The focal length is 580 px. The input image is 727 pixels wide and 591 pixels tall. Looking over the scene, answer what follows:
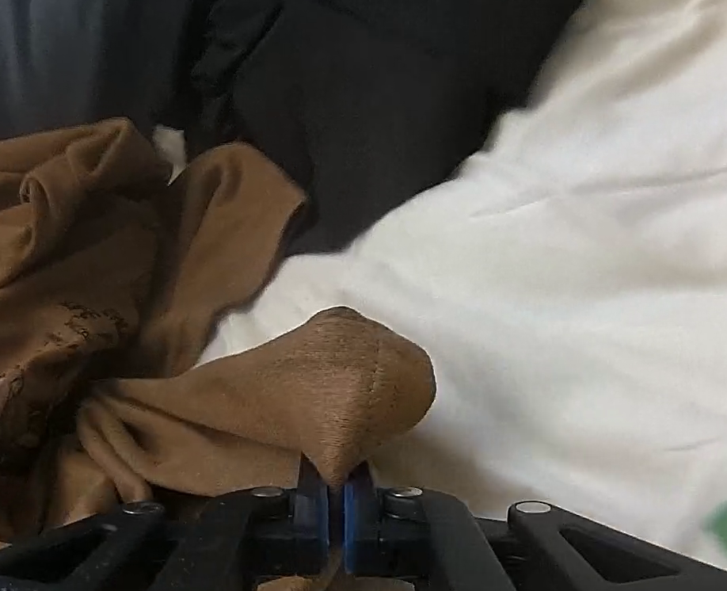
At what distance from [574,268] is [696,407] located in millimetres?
54

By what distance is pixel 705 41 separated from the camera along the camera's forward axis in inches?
6.57

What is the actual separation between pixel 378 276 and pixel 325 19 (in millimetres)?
106

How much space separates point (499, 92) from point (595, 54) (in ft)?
0.129

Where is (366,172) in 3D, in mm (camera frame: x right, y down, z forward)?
(1, -44, 207)

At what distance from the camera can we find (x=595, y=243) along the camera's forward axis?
0.531ft

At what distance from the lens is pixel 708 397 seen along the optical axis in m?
0.126

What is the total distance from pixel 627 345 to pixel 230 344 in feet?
0.493

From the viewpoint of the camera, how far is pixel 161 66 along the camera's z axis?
0.284 metres

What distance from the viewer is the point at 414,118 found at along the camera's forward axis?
0.198 meters

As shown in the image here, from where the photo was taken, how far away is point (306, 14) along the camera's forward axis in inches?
8.72

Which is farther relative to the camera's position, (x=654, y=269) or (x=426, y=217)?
(x=426, y=217)

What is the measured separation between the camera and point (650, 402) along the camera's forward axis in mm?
135

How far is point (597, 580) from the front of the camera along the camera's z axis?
0.211 ft

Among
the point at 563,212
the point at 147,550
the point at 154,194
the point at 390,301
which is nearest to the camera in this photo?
the point at 147,550

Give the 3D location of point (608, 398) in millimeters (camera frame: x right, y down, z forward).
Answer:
(64, 26, 142)

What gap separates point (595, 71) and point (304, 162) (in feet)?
0.387

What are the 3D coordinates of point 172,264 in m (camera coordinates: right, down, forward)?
(-0.089, -0.015, 0.264)

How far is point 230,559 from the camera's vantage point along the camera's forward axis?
7.1 cm

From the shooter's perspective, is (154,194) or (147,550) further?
(154,194)

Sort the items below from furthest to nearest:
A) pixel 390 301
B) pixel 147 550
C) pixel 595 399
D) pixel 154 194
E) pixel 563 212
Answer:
1. pixel 154 194
2. pixel 390 301
3. pixel 563 212
4. pixel 595 399
5. pixel 147 550
